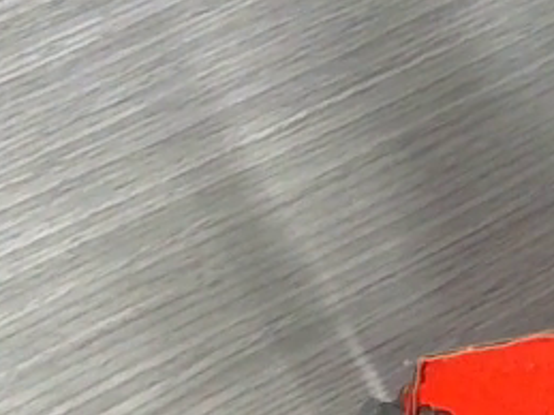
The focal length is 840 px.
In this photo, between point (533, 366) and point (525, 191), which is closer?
point (533, 366)

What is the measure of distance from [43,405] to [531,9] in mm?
188

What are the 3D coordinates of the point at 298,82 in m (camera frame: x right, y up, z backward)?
(0.007, 0.037, -0.260)

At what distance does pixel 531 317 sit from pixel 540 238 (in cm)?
2.5

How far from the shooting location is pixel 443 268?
25.1 cm

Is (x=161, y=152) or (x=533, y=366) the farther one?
(x=161, y=152)

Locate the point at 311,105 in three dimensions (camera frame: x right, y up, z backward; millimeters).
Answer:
(11, 30, -259)

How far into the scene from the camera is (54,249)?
0.252 metres

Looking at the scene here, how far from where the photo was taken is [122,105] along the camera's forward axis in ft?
0.849

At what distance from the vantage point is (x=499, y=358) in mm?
148

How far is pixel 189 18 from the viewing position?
0.263 m

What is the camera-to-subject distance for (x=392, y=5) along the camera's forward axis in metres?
0.263

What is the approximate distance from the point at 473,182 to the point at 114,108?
0.352ft

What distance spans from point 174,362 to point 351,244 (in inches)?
2.43

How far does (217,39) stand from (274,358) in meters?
0.095

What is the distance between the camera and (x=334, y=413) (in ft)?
0.801

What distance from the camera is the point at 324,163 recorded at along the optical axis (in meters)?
0.256

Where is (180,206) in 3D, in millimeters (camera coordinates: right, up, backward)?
(-27, 0, -254)

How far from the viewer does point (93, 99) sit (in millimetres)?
259

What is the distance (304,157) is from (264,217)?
0.022 meters
